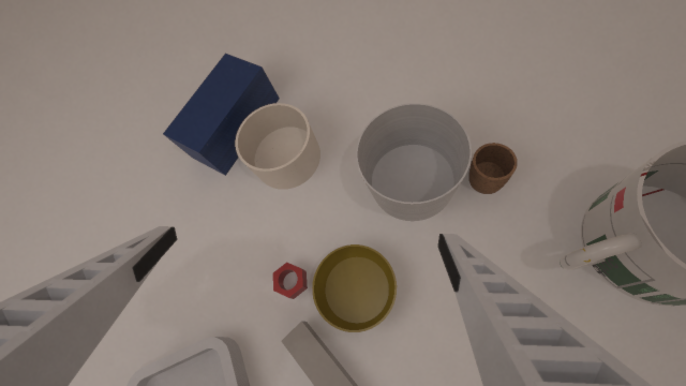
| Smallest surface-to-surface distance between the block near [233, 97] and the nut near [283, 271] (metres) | 0.120 |
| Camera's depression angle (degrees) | 66 |
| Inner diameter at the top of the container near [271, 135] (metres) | 0.065 |
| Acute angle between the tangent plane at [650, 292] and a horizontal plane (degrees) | 90 |
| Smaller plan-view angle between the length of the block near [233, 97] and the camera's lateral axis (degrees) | 60 |
